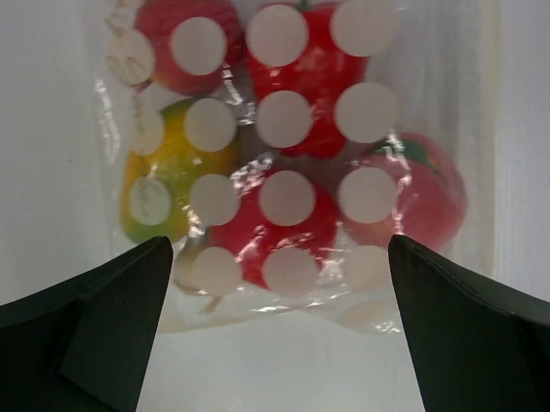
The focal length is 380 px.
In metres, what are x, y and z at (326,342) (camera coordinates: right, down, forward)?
(0.040, 0.105, 0.296)

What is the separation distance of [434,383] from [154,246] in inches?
3.73

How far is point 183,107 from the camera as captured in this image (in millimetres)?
209

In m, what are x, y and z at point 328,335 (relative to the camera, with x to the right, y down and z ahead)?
(0.041, 0.100, 0.295)

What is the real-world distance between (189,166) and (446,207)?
143mm

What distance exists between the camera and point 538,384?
0.205 feet

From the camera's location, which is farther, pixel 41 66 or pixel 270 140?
pixel 41 66

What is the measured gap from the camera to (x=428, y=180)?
0.658 ft

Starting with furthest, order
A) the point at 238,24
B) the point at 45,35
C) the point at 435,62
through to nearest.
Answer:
the point at 45,35, the point at 435,62, the point at 238,24

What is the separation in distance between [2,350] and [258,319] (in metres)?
0.249

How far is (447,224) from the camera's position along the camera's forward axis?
20.9 cm

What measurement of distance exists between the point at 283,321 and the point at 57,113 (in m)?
0.235

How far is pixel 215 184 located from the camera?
21.1cm

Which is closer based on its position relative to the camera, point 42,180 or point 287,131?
point 287,131

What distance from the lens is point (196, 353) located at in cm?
31.2

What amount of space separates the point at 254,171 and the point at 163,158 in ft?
0.178

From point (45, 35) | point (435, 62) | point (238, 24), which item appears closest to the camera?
point (238, 24)

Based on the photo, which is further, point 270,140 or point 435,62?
point 435,62

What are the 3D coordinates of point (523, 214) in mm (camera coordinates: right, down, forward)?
(170, 6, 259)

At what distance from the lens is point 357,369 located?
0.297 m

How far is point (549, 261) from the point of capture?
26.3 centimetres

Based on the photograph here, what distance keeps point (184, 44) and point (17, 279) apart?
0.841 ft

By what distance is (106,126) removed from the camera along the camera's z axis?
0.282m
